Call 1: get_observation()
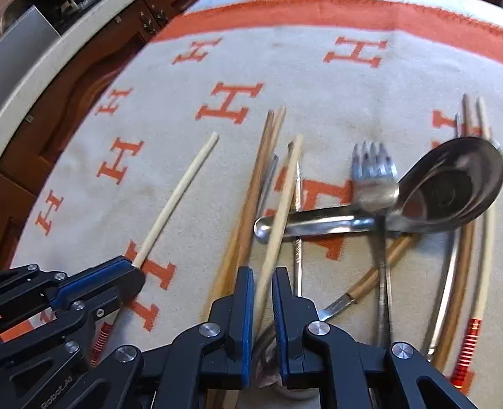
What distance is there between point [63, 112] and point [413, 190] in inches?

Somewhere around 19.2 inches.

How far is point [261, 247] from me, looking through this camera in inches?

Looks like 5.6 inches.

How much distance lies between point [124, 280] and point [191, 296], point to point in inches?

Looks like 1.7 inches.

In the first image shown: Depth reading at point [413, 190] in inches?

That's 4.2 inches.

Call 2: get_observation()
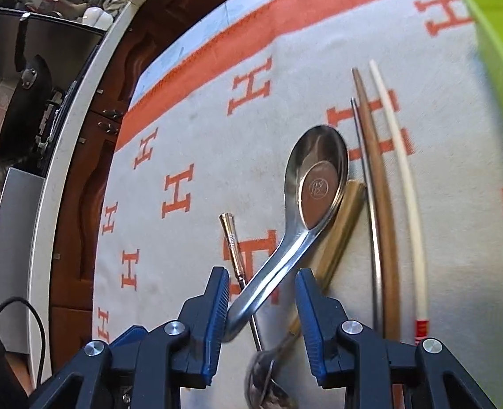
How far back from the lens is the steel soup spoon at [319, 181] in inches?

That's 5.5 inches.

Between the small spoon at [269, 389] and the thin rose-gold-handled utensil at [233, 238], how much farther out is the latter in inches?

By about 2.2 inches.

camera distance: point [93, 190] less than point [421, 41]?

No.

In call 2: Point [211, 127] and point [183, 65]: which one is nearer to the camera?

That's point [211, 127].

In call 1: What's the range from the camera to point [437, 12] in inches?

7.4 inches, roughly.

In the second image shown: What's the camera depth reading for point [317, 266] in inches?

Estimated at 5.2 inches.

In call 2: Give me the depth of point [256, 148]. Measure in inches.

Depth: 7.4 inches.

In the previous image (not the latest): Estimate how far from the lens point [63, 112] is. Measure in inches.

I'd estimate 14.1 inches.

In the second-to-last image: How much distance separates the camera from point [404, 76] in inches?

Close to 6.4 inches.

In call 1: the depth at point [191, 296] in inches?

Maybe 5.7 inches.

